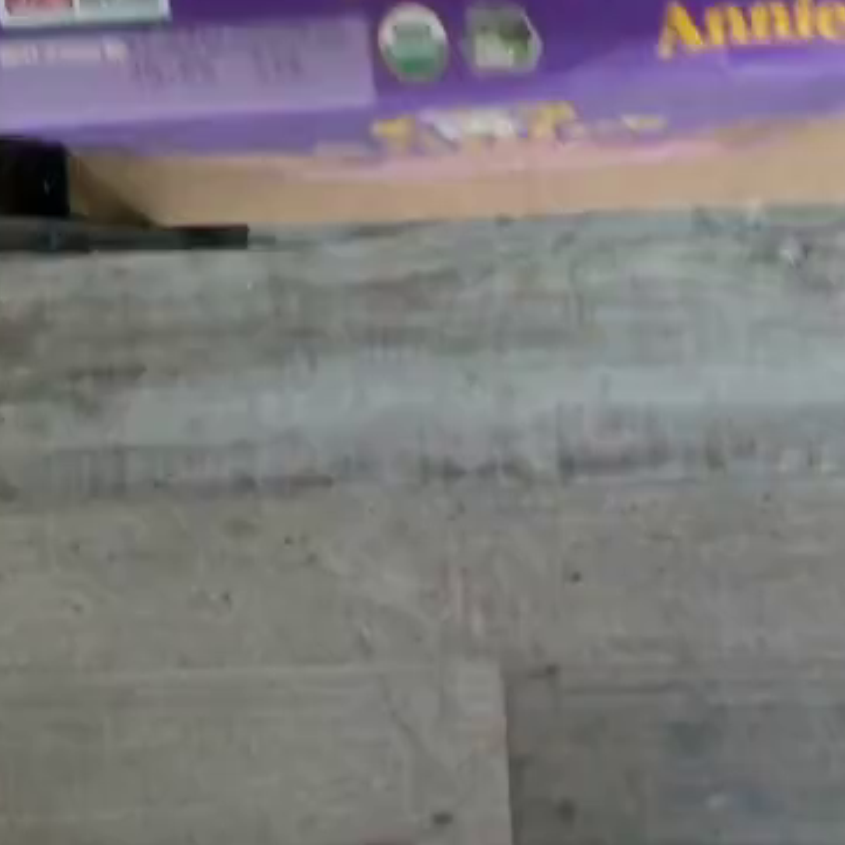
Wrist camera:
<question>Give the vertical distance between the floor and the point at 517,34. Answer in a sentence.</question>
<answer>Measured up from the floor, the point at 517,34 is at 11 in.</answer>
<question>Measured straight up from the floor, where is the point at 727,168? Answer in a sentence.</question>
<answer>Measured up from the floor, the point at 727,168 is at 3 in.</answer>
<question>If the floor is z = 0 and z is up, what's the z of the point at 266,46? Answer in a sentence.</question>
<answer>Relative to the floor, the height of the point at 266,46 is 11 in.</answer>
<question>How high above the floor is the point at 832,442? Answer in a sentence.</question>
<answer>Measured up from the floor, the point at 832,442 is at 0 in.</answer>
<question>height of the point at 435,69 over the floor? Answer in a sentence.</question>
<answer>Relative to the floor, the height of the point at 435,69 is 11 in.</answer>
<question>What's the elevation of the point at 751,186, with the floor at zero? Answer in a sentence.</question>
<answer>Relative to the floor, the height of the point at 751,186 is 3 in.</answer>
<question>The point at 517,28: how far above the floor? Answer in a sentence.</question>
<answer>Relative to the floor, the height of the point at 517,28 is 11 in.</answer>
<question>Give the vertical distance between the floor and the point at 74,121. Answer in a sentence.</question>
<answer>Measured up from the floor, the point at 74,121 is at 11 in.</answer>
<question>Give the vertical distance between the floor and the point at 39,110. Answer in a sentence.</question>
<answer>The point at 39,110 is 11 in above the floor.</answer>
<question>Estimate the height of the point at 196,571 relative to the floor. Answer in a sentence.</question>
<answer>The point at 196,571 is 0 in above the floor.</answer>
